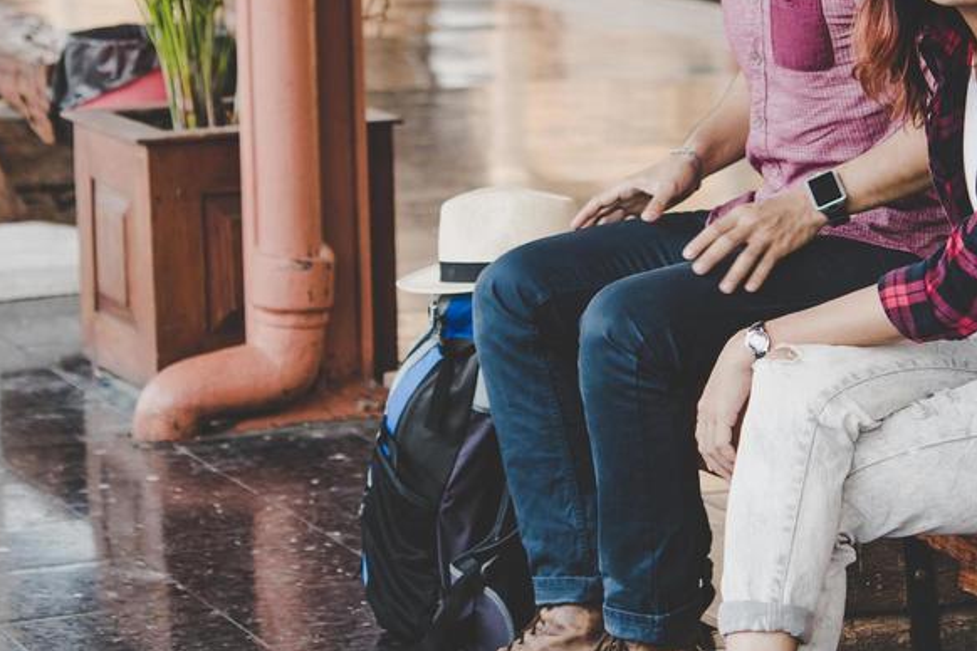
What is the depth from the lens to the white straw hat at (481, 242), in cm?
402.7
